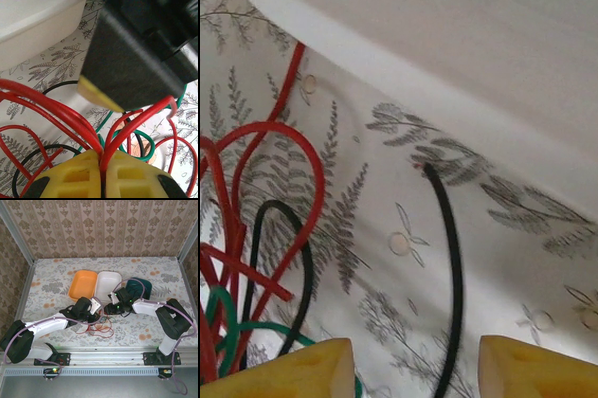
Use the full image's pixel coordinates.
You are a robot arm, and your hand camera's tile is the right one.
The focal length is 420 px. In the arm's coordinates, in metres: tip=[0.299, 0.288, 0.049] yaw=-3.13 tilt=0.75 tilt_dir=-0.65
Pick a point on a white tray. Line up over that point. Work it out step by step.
White tray: pixel (546, 73)
Going straight down, the gripper lands at: (487, 318)
Error right in the image ~ 0.019 m
Error up in the image ~ 0.068 m
Image right, in the arm's axes = (cos(yaw), sin(yaw)) = (cos(-3.13), sin(-3.13)) = (-1.000, -0.012)
Image up, in the arm's axes = (-sin(yaw), cos(yaw)) = (0.012, -1.000)
Move = error right * image right + error up * image up = 0.019 * (-1.000, -0.012) + 0.068 * (0.012, -1.000) = (-0.018, -0.068) m
Goal = tip + move = (0.299, 0.288) + (-0.018, -0.068) = (0.281, 0.220) m
Length of the move = sqrt((-0.018)**2 + (-0.068)**2) = 0.070 m
Lined up before the move (within 0.02 m)? 0.070 >= 0.02, so no
